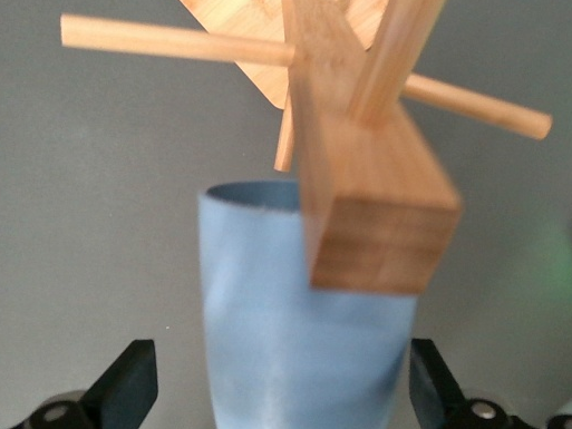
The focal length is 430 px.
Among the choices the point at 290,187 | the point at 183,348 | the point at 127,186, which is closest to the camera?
the point at 290,187

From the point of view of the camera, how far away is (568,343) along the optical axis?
64.5 centimetres

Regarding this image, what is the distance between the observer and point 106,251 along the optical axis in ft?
1.718

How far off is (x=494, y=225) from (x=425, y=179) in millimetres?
487

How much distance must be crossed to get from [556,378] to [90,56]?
2.654ft

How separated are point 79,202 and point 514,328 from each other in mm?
606

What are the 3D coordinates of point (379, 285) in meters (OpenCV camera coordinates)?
(0.019, 0.015, 0.088)

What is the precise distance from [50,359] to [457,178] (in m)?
0.610

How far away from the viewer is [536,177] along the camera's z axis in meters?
0.474

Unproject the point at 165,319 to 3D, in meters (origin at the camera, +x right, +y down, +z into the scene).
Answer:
(-0.163, 0.142, 0.595)

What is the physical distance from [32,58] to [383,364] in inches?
16.26

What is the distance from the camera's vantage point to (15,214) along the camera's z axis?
1.610ft

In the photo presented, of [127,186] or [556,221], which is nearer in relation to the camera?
[127,186]

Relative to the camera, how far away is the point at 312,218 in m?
0.092

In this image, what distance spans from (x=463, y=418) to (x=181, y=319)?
53.4 centimetres

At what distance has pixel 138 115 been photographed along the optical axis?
0.426 meters

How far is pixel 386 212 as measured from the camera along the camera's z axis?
0.255 ft

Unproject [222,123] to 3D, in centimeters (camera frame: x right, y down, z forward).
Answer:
(-6.3, -9.2, 43.2)

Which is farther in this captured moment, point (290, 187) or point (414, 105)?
point (414, 105)

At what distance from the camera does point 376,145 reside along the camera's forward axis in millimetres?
91

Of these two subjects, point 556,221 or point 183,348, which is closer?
point 556,221

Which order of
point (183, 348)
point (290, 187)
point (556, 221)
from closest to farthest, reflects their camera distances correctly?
point (290, 187), point (556, 221), point (183, 348)

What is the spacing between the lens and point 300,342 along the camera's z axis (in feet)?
0.391
